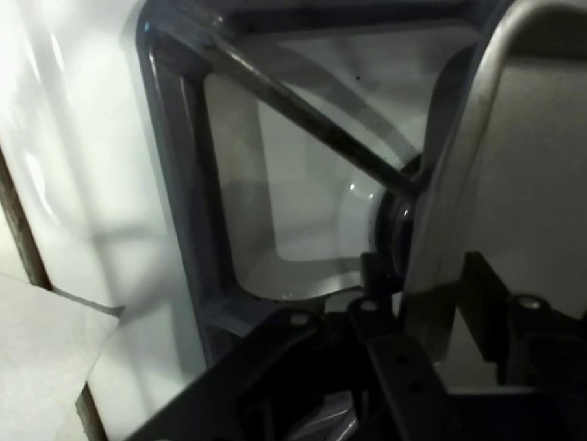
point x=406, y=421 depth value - 0.075 meters
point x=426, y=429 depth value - 0.073 meters
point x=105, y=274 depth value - 0.176 meters
